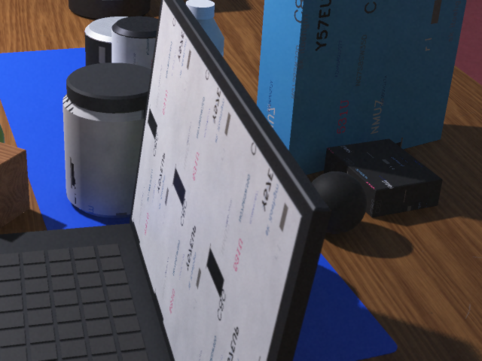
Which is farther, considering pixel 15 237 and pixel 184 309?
pixel 15 237

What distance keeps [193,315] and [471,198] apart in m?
0.39

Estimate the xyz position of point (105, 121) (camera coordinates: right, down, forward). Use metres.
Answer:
(-0.109, -0.047, 0.689)

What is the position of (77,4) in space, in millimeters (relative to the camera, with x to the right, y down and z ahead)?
(-231, -249, 1212)

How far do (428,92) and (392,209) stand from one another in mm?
168

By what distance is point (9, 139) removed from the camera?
862mm

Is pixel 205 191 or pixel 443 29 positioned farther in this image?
pixel 443 29

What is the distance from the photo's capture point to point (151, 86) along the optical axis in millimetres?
646

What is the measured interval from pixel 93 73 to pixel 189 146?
0.22 metres

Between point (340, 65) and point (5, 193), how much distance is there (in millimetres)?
320

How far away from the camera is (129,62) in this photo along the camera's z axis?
775 mm

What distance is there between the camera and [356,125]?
84.1cm

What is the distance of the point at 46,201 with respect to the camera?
75.6 cm

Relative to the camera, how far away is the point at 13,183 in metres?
0.71

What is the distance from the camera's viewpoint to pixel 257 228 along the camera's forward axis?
0.41m

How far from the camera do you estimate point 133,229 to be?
69.3 centimetres

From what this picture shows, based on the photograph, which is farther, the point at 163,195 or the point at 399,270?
the point at 399,270
